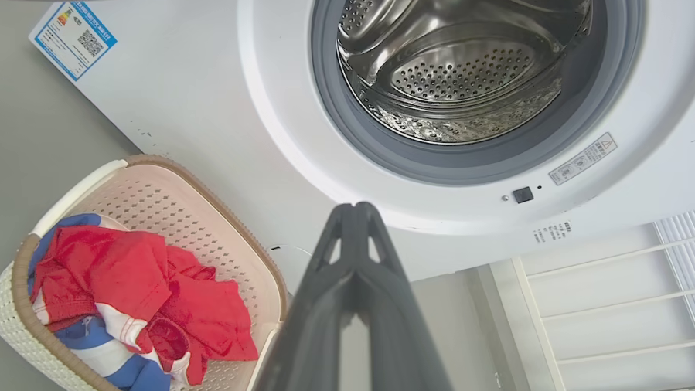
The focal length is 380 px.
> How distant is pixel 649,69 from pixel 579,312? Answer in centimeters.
About 156.1 centimeters
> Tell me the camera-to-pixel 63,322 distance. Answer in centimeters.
About 37.3 centimeters
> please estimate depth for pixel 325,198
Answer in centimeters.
About 55.5 centimeters
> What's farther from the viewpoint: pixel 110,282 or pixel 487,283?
Pixel 487,283
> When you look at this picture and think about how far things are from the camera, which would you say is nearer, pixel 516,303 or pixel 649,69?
Pixel 649,69
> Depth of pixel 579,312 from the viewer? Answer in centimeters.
About 161.4 centimeters
